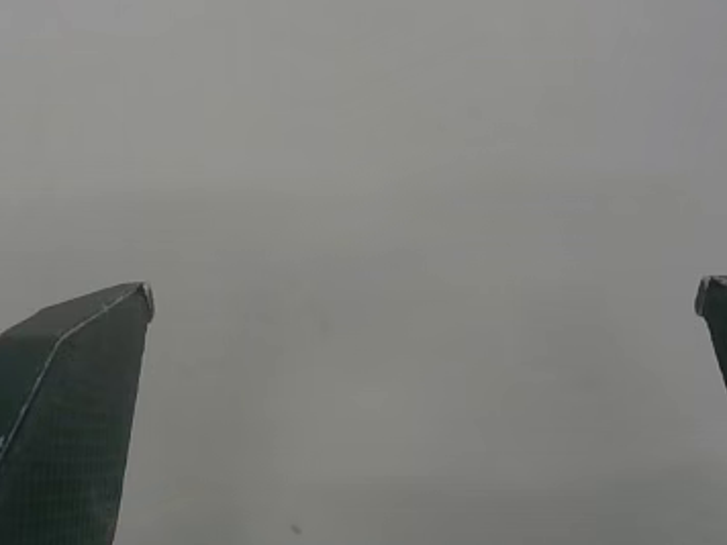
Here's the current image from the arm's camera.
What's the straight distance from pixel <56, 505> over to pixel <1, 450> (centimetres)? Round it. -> 1 cm.
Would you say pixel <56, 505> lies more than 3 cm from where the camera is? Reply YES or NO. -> YES.
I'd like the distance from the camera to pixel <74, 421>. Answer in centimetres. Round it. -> 7 cm.
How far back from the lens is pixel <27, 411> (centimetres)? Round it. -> 6 cm.
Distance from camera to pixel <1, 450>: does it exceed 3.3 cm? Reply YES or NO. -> YES.
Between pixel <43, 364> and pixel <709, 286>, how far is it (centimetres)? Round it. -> 8 cm.
